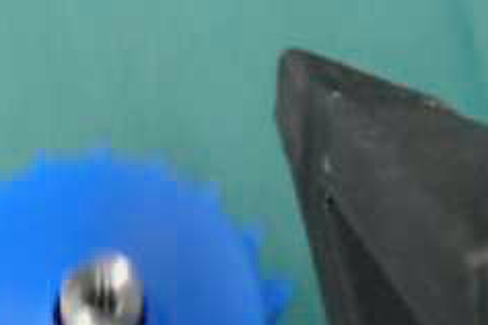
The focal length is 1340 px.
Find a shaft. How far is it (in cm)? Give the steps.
Location: (106, 297)
Edges: (58, 302), (143, 302)
Size in the image = 143 - 58 = 85 px
True size ~ 1.2 cm
Distance from the camera = focal length * true size / size in the image = 1340 * 1.2 / 85 = 18.9 cm
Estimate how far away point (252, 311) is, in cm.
19.6
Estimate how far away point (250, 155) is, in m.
0.256
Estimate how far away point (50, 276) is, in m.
0.197
